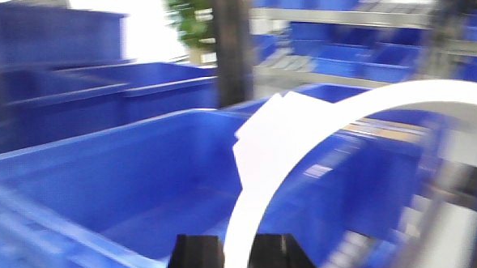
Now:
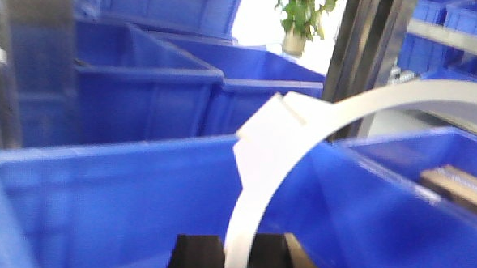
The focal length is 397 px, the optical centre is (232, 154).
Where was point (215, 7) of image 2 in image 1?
[106, 36]
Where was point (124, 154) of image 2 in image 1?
[63, 146]
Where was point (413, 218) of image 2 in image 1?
hidden
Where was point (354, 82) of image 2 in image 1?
[232, 66]
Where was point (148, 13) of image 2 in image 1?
[47, 55]
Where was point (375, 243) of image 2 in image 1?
hidden
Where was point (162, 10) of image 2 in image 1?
[59, 50]
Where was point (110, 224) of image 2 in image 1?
[67, 203]
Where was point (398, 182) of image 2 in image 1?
hidden
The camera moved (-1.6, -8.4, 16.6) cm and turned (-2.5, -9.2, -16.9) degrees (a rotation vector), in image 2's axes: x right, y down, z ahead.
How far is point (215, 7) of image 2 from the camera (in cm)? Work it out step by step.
Match in image 1: (106, 36)
Lens distortion: small
Without the rotation = (106, 36) rotated by (2.5, 9.2, 16.9) degrees = (212, -1)
Shift in y = -1 - 7 = -8 px, too small to triangulate
Depth by eye ~ 108.1 cm
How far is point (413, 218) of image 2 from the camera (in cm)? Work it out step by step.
Match in image 1: hidden, so can't triangulate
Depth by eye ~ 45.9 cm
